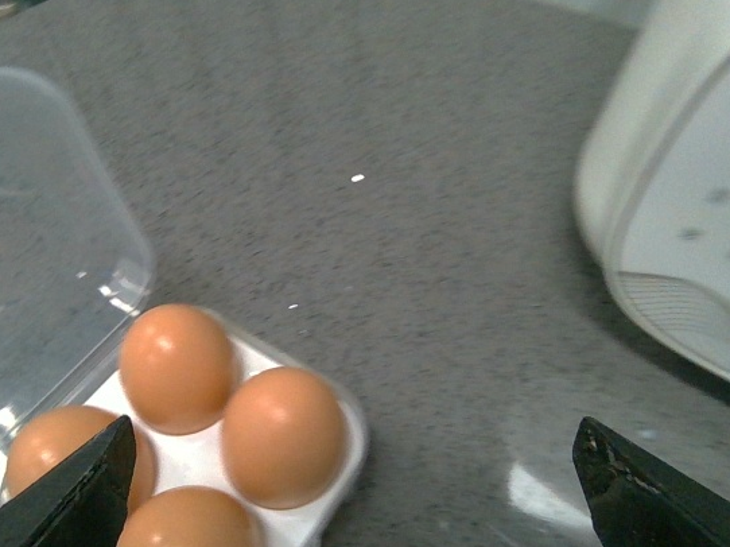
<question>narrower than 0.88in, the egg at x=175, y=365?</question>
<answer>no</answer>
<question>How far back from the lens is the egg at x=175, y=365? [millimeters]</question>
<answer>174</answer>
